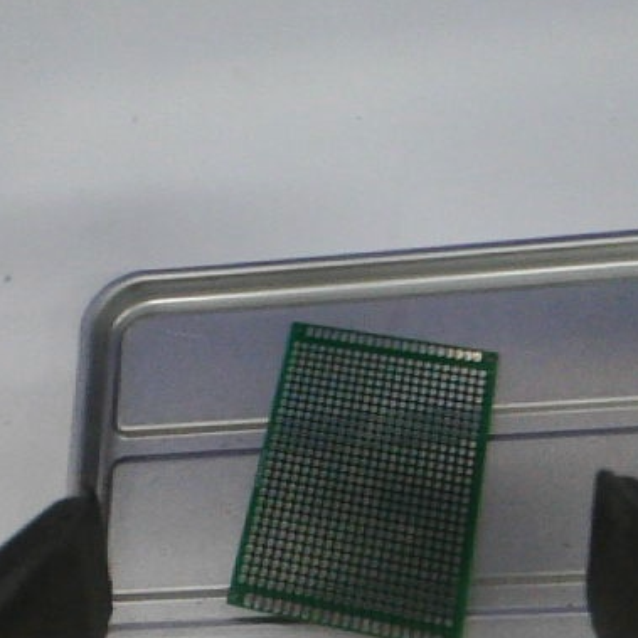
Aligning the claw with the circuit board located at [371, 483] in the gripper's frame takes 0.7 centimeters to the right and 4.8 centimeters down.
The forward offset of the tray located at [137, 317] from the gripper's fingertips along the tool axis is 13.8 centimeters.
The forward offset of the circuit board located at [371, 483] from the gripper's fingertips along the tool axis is 9.6 centimeters.
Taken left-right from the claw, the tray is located 6.3 centimeters to the left.
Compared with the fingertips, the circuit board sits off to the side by 0.7 centimeters to the right.
